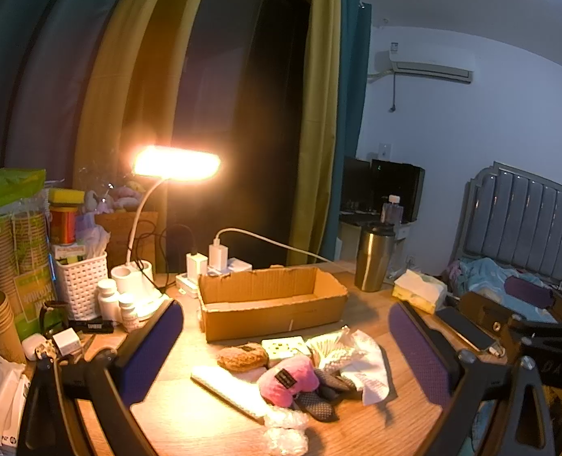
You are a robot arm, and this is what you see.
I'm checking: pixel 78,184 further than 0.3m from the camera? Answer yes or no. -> yes
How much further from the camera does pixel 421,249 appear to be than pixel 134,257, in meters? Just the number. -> 1.545
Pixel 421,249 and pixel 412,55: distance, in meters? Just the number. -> 1.810
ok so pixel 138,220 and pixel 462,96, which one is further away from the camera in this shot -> pixel 462,96
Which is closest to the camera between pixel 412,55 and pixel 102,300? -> pixel 102,300
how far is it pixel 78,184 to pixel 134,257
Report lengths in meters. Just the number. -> 0.230
